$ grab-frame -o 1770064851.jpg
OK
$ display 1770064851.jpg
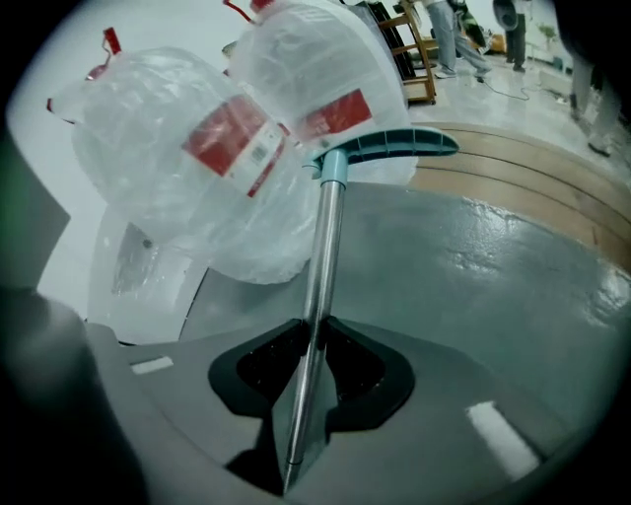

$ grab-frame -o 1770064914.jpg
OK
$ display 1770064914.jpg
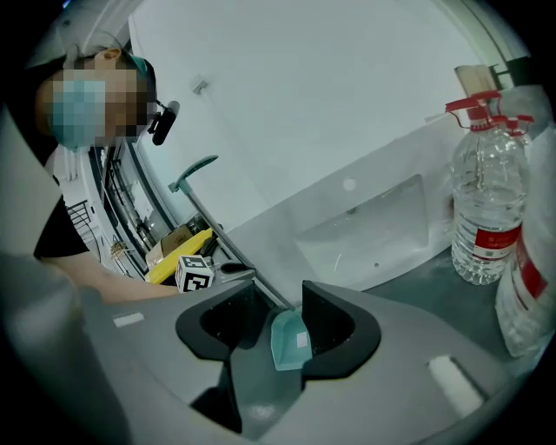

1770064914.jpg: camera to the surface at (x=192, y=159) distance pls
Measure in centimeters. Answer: approximately 58.8 cm
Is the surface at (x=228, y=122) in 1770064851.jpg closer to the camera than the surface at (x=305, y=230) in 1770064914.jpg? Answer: yes
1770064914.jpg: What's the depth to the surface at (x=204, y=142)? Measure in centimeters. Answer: approximately 54.5 cm
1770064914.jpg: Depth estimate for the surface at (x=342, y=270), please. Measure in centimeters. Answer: approximately 44.6 cm
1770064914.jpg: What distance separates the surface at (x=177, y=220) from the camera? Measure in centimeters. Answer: approximately 127.5 cm
